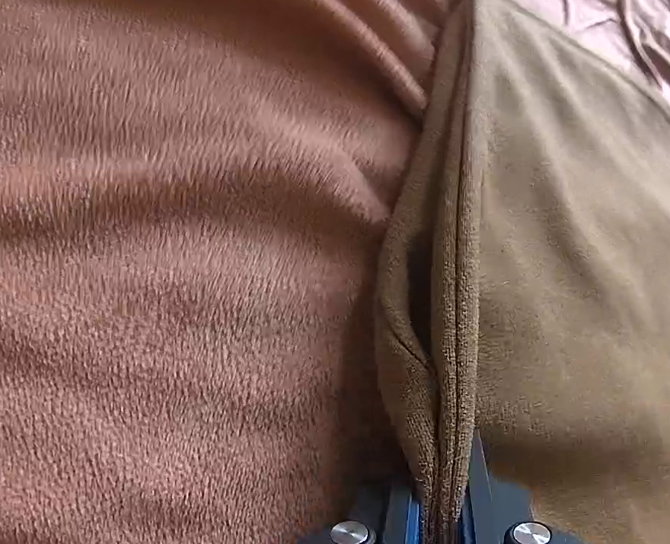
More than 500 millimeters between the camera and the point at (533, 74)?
no
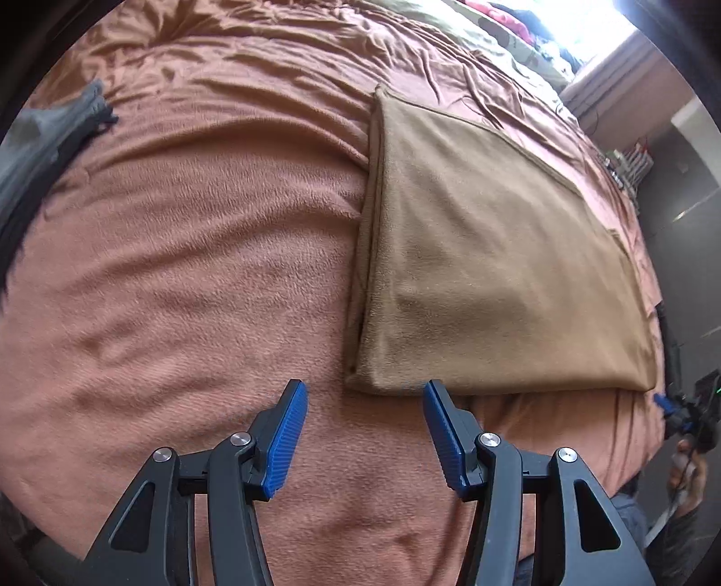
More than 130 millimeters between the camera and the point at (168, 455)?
no
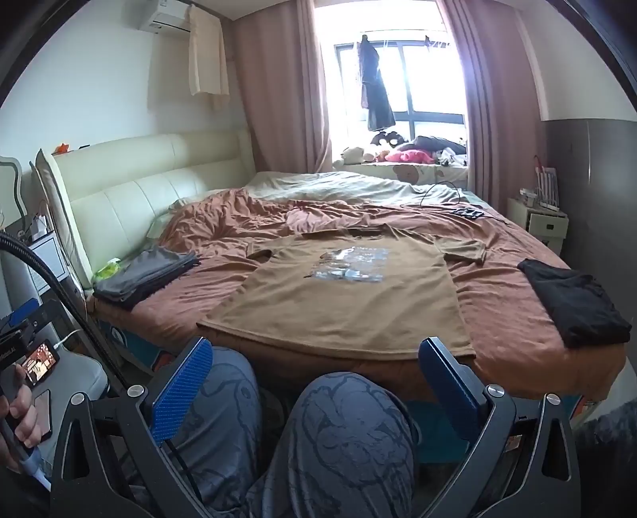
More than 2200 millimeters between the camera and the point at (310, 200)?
no
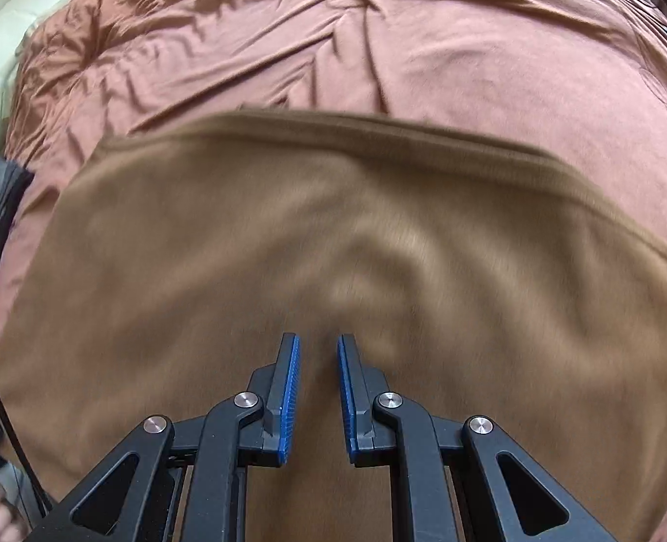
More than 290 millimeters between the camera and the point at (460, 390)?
no
